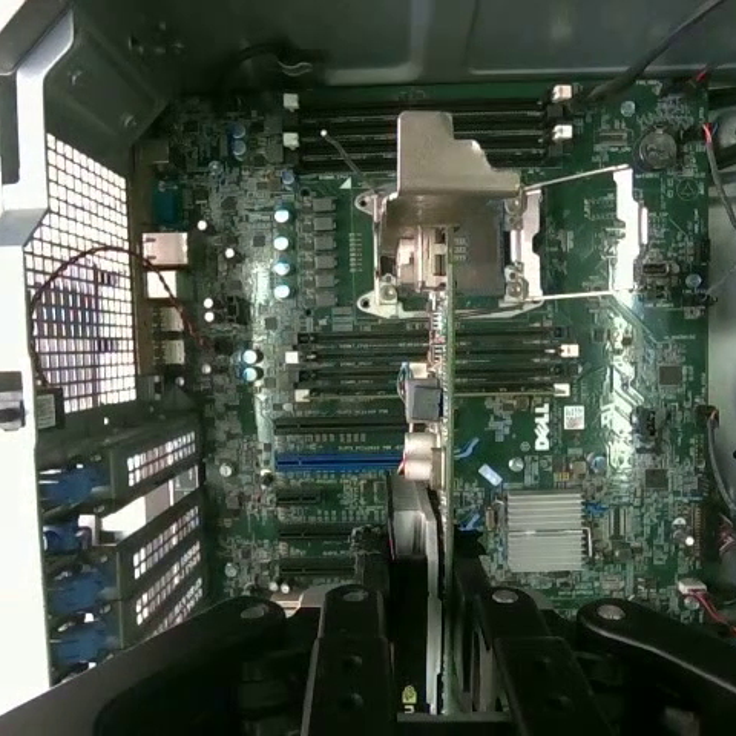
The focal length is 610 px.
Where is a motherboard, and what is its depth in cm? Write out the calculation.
Pixel: (575, 397)
Edge pixels: (157, 349), (706, 349)
Apparent size = 706 − 157 = 549 px
Real size ≈ 29.5 cm
Depth = focal length × real size / apparent size = 610 × 29.5 / 549 = 32.8 cm
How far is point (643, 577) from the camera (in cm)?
33.2
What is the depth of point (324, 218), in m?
0.32
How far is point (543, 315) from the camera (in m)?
0.33
